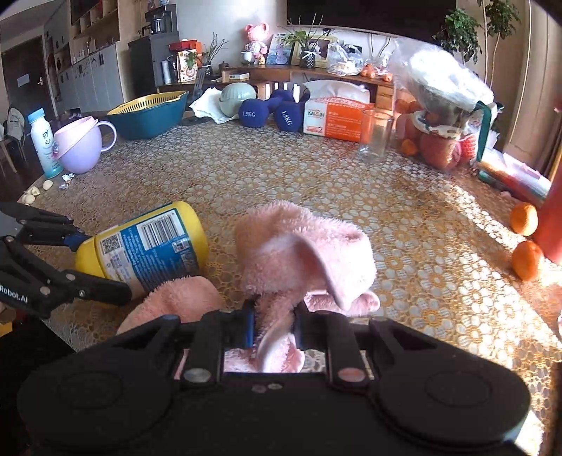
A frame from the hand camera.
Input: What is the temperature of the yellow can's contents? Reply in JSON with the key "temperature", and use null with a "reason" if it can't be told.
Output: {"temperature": null, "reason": "A photo can't show how warm or cold the contents are."}
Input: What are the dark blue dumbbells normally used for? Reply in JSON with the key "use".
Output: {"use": "exercise and strength training"}
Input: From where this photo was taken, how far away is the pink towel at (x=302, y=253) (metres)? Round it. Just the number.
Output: 0.12
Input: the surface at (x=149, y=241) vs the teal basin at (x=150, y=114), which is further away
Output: teal basin at (x=150, y=114)
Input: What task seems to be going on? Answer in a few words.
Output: Handling a pink cloth on a table
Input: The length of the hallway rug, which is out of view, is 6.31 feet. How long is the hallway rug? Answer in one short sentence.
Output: The hallway rug is 6.31 feet long.
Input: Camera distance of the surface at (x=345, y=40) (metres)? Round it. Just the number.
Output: 1.44
